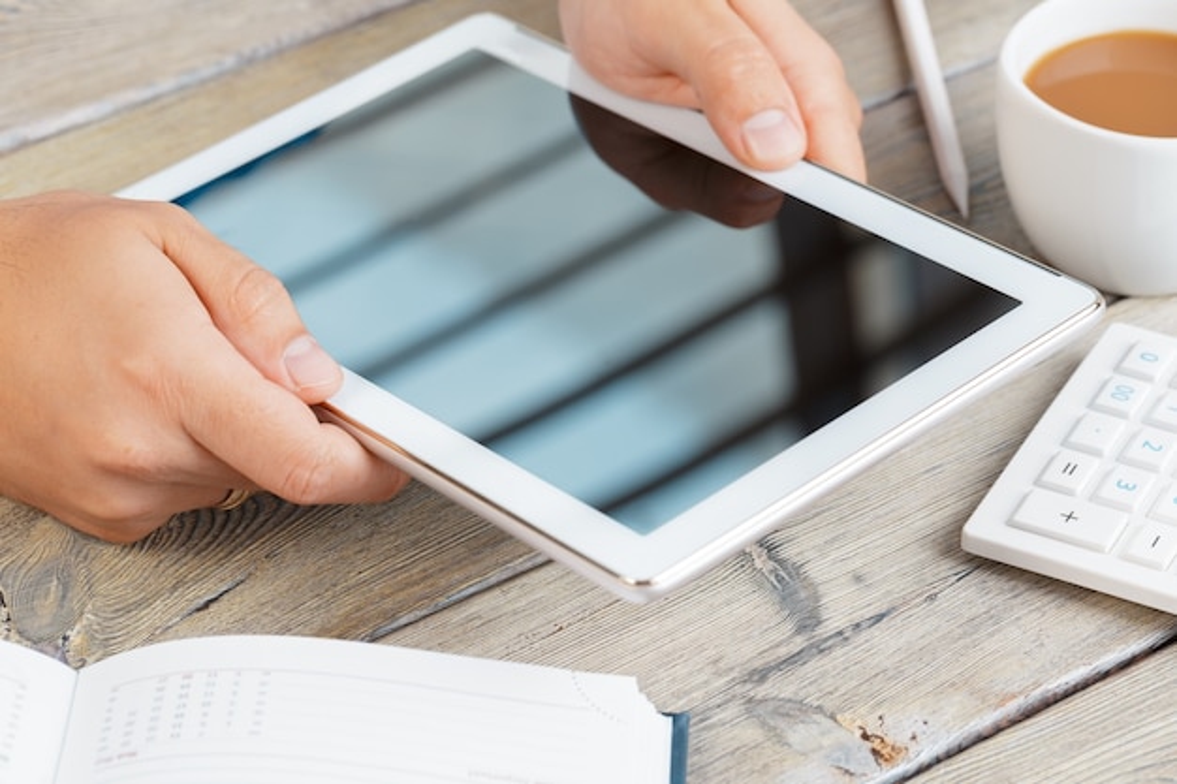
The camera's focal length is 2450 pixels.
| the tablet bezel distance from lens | 58.3 cm |
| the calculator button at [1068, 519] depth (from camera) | 62.2 cm |
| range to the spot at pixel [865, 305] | 63.4 cm |
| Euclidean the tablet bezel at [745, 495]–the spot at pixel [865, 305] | 7.7 cm |
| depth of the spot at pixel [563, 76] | 74.1 cm |
